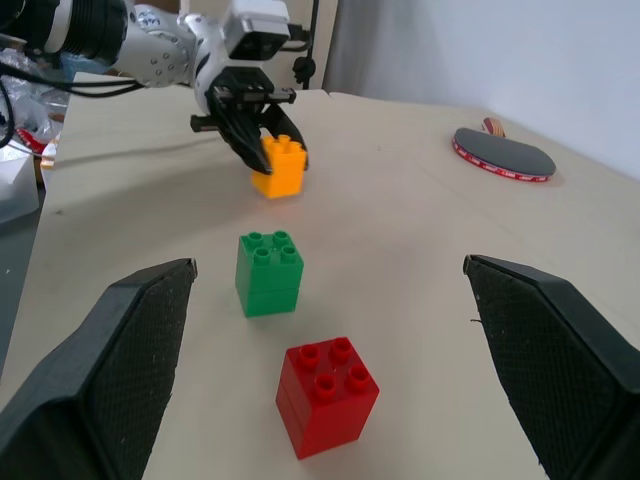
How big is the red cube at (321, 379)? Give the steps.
True size ≈ 4.9 cm
Edge pixels: (309, 345), (343, 443)
Apparent size = sqrt((343 - 309)^2 + (443 - 345)^2) = 104 px
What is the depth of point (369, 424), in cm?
19.5
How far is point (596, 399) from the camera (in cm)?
6.0
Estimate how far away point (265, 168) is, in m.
0.331
